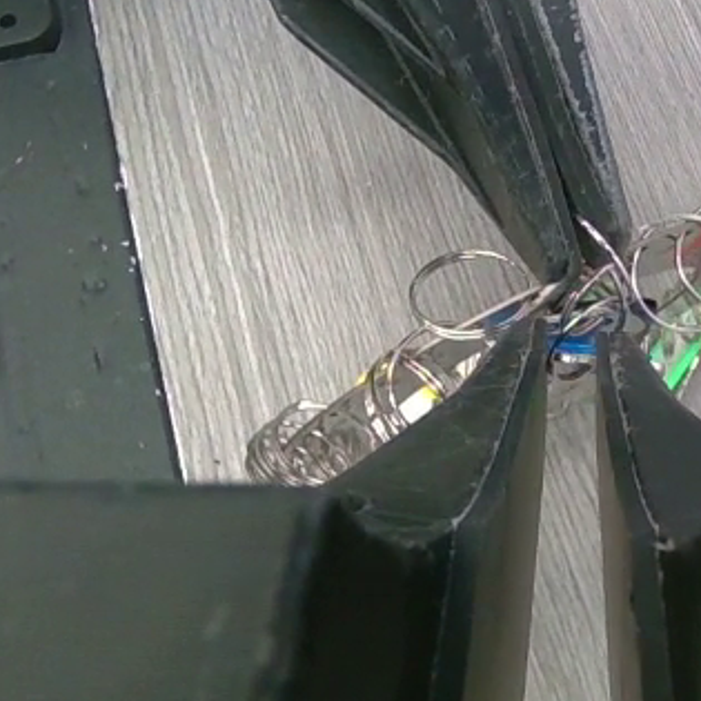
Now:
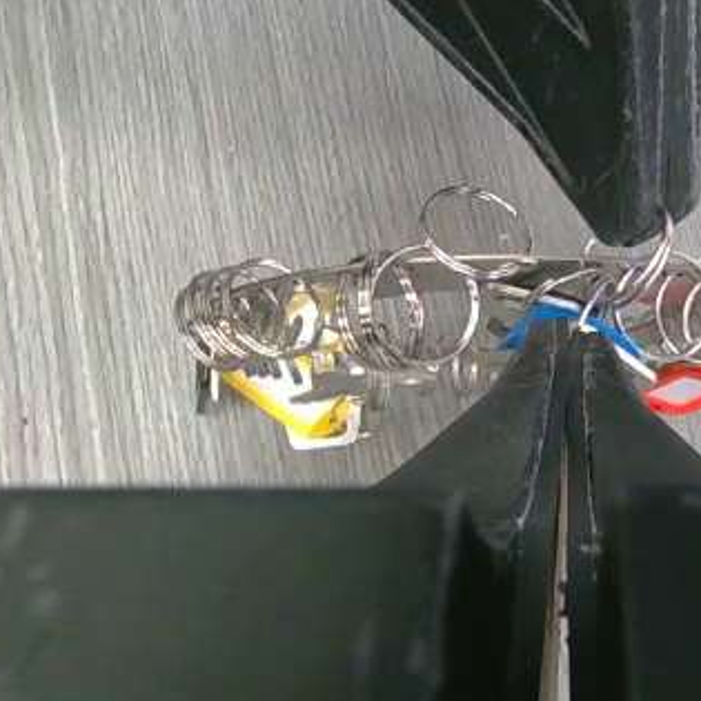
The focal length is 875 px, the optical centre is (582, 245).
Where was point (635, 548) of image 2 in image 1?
on the gripper
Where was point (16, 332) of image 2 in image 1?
[201, 381]
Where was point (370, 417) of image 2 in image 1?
hidden
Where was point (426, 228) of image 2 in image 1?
hidden
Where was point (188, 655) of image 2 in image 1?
on the gripper
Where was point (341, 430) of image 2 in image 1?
hidden
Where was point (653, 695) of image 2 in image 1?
on the gripper
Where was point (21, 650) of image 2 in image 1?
on the gripper
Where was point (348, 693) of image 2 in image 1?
on the gripper
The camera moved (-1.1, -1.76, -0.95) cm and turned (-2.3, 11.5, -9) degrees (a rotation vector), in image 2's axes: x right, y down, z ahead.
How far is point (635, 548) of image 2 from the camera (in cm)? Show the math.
Same point in image 1: it moves with the camera, so can't triangulate
Depth ≈ 3.4 cm
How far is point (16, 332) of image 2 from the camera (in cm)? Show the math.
Same point in image 1: (201, 381)
Lens distortion: too large to triangulate
Depth ≈ 26.6 cm
